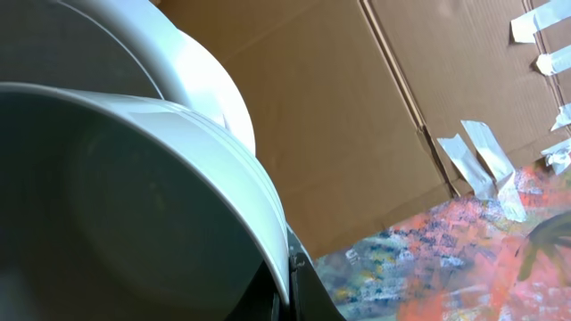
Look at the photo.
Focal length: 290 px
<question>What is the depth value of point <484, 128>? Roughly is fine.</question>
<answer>715 mm</answer>
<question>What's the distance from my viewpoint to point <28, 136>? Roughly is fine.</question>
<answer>96 mm</answer>
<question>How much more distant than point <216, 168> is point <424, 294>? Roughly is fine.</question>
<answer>802 mm</answer>
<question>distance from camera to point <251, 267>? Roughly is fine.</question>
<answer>119 mm</answer>
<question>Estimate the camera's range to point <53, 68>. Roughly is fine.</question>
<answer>145 mm</answer>
